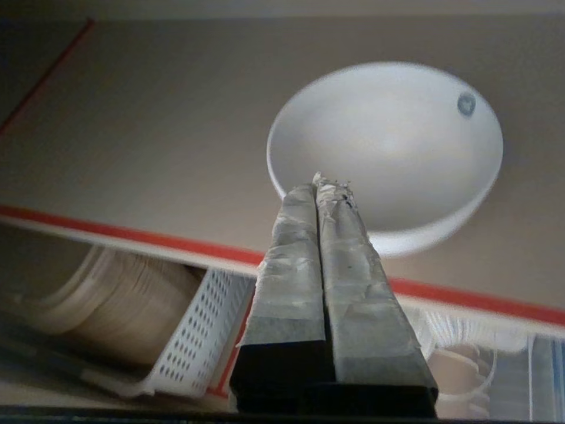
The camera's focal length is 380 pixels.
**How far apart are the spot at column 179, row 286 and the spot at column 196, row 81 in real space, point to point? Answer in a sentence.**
The straight-line distance between the spot at column 179, row 286 and the spot at column 196, row 81 is 26.5 centimetres.

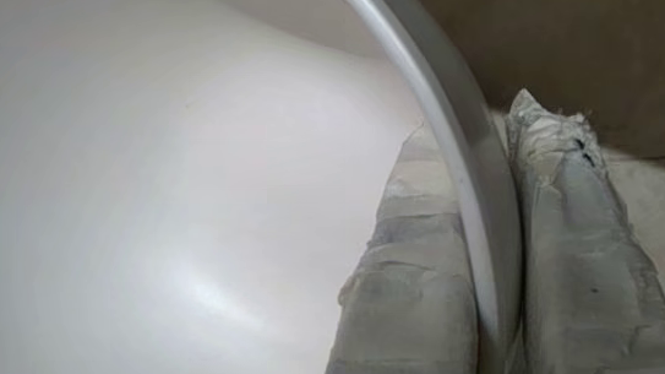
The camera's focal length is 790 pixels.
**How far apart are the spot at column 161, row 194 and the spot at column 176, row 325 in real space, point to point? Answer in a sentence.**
The straight-line distance between the spot at column 161, row 194 and the spot at column 176, row 325 is 2.8 centimetres.

